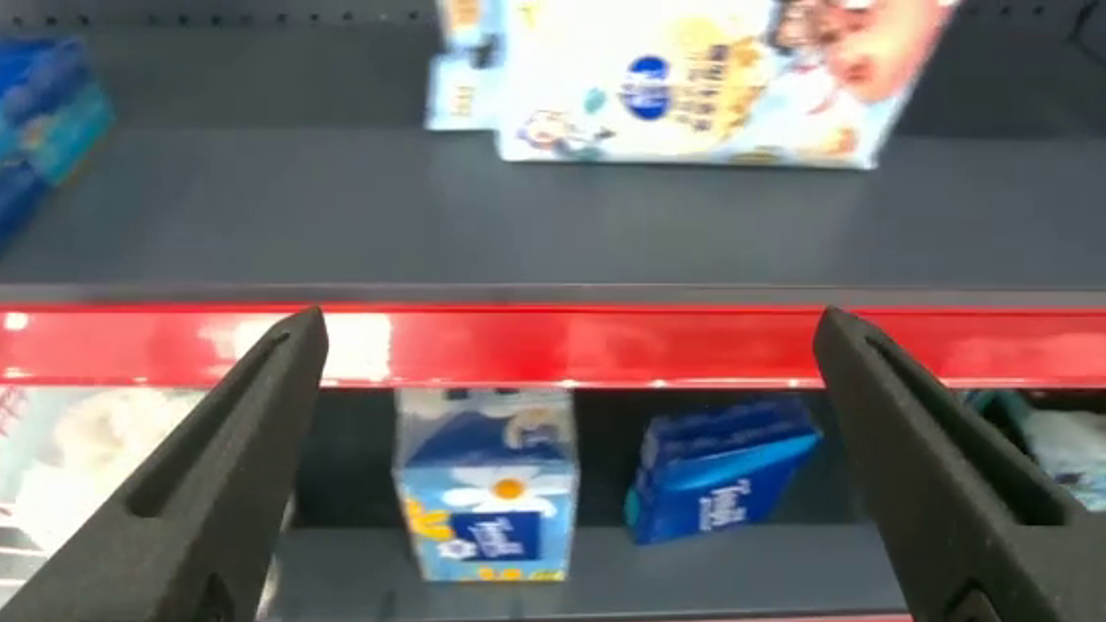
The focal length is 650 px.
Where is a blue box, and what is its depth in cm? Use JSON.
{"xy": [723, 453], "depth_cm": 52.9}
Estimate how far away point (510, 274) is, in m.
0.293
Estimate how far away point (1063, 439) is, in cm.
47.7
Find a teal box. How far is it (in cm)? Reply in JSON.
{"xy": [487, 439], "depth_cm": 48.2}
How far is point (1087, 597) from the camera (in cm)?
6.6
